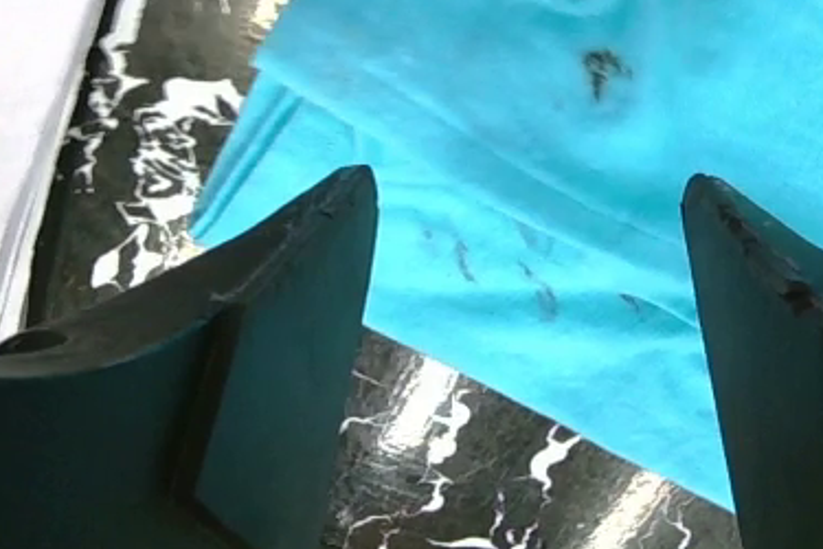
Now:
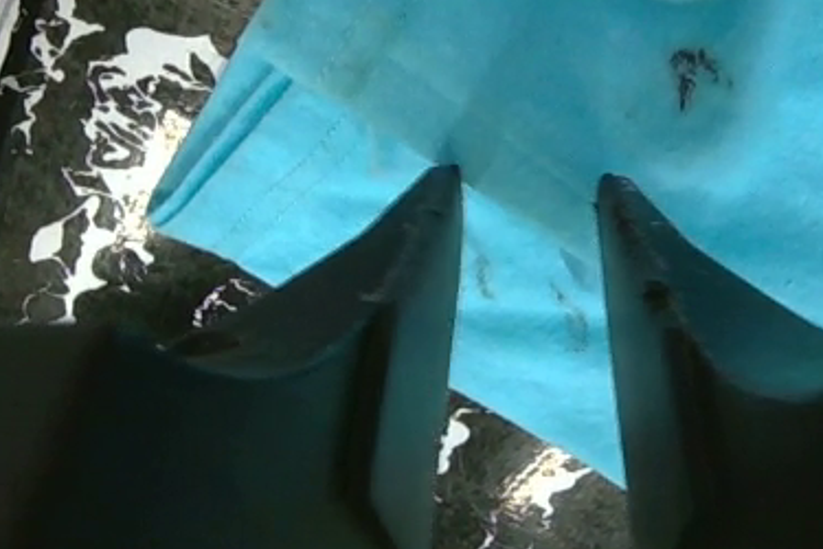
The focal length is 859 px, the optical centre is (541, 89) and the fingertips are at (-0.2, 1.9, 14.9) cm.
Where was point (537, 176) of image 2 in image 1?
[497, 166]
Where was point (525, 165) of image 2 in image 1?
[481, 154]
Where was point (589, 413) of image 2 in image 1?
[567, 380]
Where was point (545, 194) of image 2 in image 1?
[504, 180]
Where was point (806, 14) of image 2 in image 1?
[683, 15]
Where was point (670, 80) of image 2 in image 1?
[585, 76]
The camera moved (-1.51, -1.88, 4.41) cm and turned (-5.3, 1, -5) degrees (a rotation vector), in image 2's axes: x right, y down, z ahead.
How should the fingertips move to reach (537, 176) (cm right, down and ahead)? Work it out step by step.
Match in image 1: (497, 166)
Lens distortion: small
With the camera's turn undone = (497, 166) rotated by (5.3, -1, 5) degrees = (479, 82)
Shift in y = 82 − 176 = -94 px
Pixels from centre = 82 − 89 = -7 px
Depth = (focal length × move down − pixels from centre × move ahead) / shift = (859 × (-1.88) − (-7) × 4.41) / (-94) = (-1614.92 − (-30.87)) / (-94) = -1584.05 / (-94) = 16.9 cm
Right of the camera = (x − centre x) × depth / focal length = (537 − 541) × 16.9 / 859 = -0.1 cm
Down from the camera = (y − centre y) × depth / focal length = (176 − 89) × 16.9 / 859 = 1.7 cm
From the fingertips = (right, down, depth) − fingertips = (-0.1, 1.7, 16.9) − (-0.2, 1.9, 14.9) = (0.1, -0.2, 2.0) cm
Between the fingers? maybe
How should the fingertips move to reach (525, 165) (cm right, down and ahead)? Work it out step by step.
Match in image 1: (481, 154)
Lens distortion: small
With the camera's turn undone = (481, 154) rotated by (5.3, -1, 5) degrees = (464, 68)
Shift in y = 68 − 165 = -97 px
Pixels from centre = 68 − 89 = -21 px
Depth = (focal length × move down − pixels from centre × move ahead) / shift = (859 × (-1.88) − (-21) × 4.41) / (-97) = (-1614.92 − (-92.61)) / (-97) = -1522.31 / (-97) = 15.7 cm
Right of the camera = (x − centre x) × depth / focal length = (525 − 541) × 15.7 / 859 = -0.3 cm
Down from the camera = (y − centre y) × depth / focal length = (165 − 89) × 15.7 / 859 = 1.4 cm
From the fingertips = (right, down, depth) − fingertips = (-0.3, 1.4, 15.7) − (-0.2, 1.9, 14.9) = (-0.1, -0.5, 0.8) cm
Between the fingers? maybe
